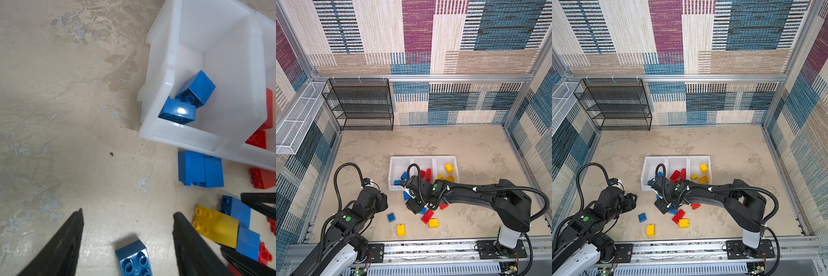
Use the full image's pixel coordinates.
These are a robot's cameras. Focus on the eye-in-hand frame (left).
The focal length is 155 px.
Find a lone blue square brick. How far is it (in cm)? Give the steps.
Pixel: (134, 260)
Opposite edges: (119, 265), (148, 256)
Size in the image = √((148 − 119)² + (265 − 256)²) = 30 px
Real size ≈ 3.1 cm
Depth = focal length × real size ÷ size in the image = 155 × 3.1 ÷ 30 = 16.0 cm
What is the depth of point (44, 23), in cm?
19.5
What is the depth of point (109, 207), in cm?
18.0
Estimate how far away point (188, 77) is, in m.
0.249
